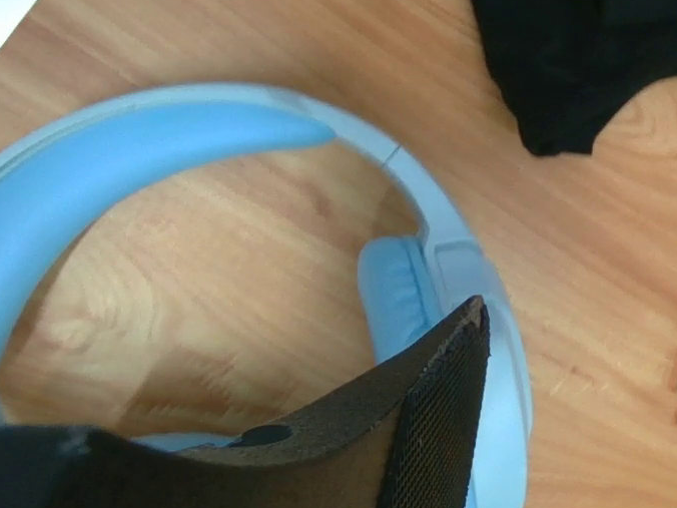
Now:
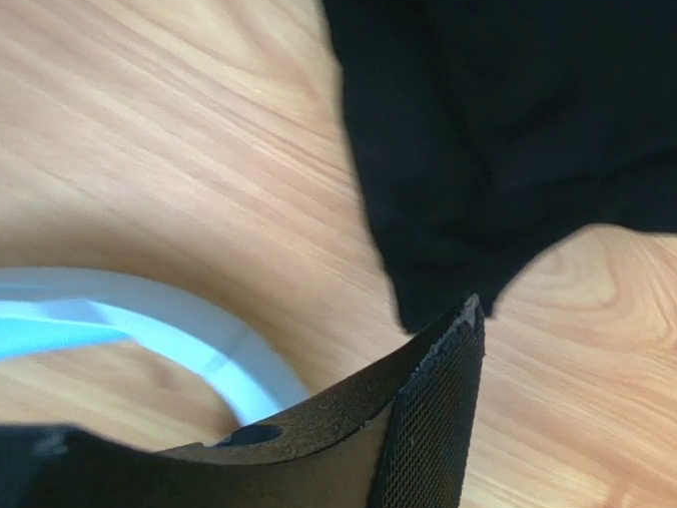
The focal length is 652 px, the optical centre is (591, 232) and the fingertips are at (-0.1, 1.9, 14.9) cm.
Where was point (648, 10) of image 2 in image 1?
out of view
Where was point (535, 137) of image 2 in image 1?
out of view
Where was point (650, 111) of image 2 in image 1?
out of view
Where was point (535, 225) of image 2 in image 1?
[625, 67]
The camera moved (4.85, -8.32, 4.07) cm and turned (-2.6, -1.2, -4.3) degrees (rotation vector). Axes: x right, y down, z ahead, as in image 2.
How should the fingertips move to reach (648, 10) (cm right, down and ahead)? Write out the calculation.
In image 1: out of view, so can't triangulate
Estimated depth ~ 23.3 cm
Right of the camera = (x - centre x) * depth / focal length = (648 - 591) * 23.3 / 652 = 2.0 cm
Down from the camera = (y - centre y) * depth / focal length = (10 - 232) * 23.3 / 652 = -7.9 cm
Offset = (right, down, depth) - fingertips = (2.0, -7.9, 23.3) - (-0.1, 1.9, 14.9) = (2.1, -9.8, 8.4) cm
Between the fingers? no
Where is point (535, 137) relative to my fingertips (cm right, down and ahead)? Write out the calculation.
In image 1: out of view, so can't triangulate
Estimated depth ~ 22.6 cm
Right of the camera = (x - centre x) * depth / focal length = (535 - 591) * 22.6 / 652 = -1.9 cm
Down from the camera = (y - centre y) * depth / focal length = (137 - 232) * 22.6 / 652 = -3.3 cm
Offset = (right, down, depth) - fingertips = (-1.9, -3.3, 22.6) - (-0.1, 1.9, 14.9) = (-1.8, -5.2, 7.7) cm
Between the fingers? no
